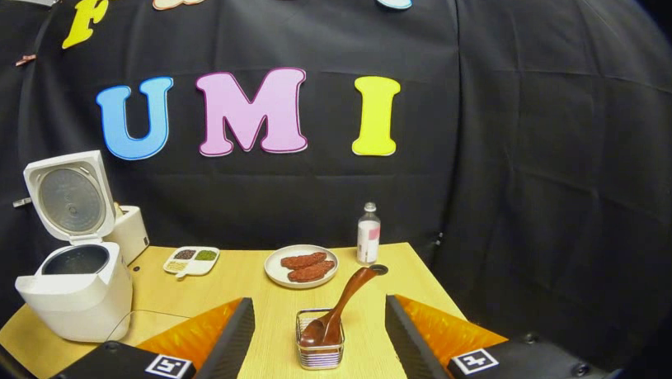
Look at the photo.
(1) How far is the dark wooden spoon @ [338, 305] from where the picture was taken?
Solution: 39.2 cm
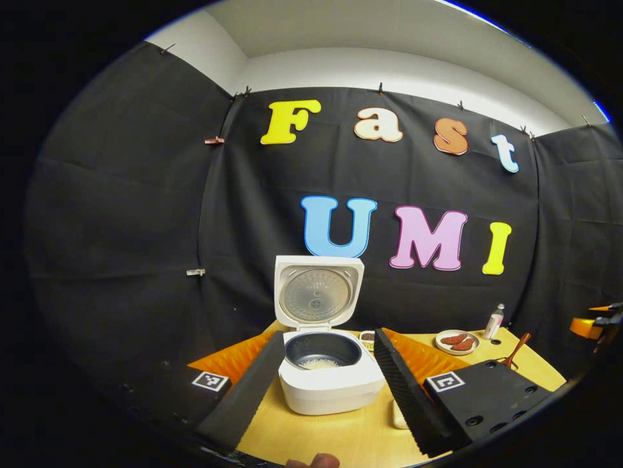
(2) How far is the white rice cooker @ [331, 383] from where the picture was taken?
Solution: 29.2 cm
